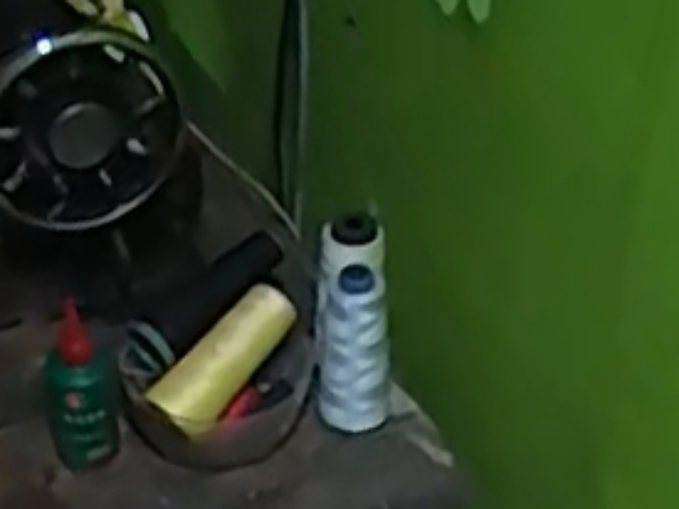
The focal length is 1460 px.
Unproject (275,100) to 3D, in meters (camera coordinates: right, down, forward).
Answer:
(-0.052, -0.123, 1.181)

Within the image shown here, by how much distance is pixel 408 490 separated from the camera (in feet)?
3.01

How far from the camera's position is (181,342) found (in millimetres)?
951

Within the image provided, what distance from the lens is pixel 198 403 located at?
922 millimetres

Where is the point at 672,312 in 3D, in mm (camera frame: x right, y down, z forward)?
(177, 32, 795)

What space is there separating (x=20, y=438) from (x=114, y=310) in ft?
0.51

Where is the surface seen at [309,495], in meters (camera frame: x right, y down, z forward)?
(-0.019, 0.155, 0.935)

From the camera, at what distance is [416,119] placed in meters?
1.15

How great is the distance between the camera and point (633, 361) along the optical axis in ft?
2.76

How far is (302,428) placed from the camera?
37.62 inches

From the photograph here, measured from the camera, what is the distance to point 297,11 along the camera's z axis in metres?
1.12

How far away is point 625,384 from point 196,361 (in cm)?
26.8

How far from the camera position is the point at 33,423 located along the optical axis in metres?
0.93

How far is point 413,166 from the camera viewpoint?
3.849ft
